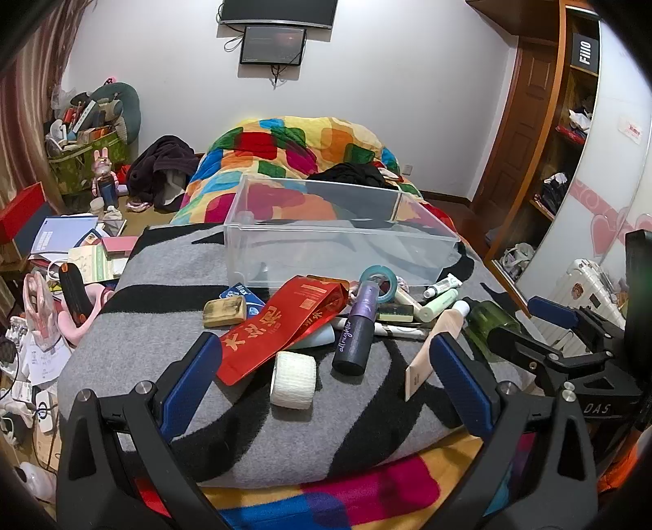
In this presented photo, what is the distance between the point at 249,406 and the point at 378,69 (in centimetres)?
199.1

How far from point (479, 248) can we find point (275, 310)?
1924 millimetres

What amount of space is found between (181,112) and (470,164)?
2.582 m

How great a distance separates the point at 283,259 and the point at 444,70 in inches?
86.07

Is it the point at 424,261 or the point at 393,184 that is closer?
the point at 424,261

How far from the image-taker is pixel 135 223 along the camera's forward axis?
2.367 feet

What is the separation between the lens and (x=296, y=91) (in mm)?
1423

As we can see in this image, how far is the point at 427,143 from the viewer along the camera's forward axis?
1.887 m

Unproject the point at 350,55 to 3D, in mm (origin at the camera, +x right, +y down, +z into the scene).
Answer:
(166, -1441, 1289)

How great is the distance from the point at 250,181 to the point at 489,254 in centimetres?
161.6

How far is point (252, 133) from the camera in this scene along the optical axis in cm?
80.3

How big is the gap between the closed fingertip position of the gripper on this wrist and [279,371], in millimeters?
43

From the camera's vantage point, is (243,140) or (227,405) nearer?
(227,405)

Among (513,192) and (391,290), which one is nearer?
(391,290)

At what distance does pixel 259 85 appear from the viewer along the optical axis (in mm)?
1333

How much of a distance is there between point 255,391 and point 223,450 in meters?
0.052

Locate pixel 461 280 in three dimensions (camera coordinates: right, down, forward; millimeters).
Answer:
(196, 25, 329)

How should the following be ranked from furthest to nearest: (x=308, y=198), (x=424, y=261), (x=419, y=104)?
(x=419, y=104)
(x=308, y=198)
(x=424, y=261)

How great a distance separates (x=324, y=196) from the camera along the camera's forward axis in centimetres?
36.6

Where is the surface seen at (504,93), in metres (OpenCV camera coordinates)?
(1.681, -1.605, 1.499)

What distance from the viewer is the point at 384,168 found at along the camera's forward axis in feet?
3.343

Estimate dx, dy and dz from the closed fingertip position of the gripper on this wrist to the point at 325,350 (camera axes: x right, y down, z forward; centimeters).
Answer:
(0.0, 3.8, 7.2)

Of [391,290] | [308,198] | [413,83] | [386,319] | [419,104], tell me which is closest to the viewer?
[386,319]

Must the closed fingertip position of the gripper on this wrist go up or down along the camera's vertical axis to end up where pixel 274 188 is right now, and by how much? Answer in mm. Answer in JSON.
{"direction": "up", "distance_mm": 142}

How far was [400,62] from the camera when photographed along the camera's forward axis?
4.460 ft

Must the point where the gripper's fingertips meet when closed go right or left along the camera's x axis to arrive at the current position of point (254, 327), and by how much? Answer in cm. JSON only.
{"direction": "left", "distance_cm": 5.7}

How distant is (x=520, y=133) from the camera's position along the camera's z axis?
4.841 ft
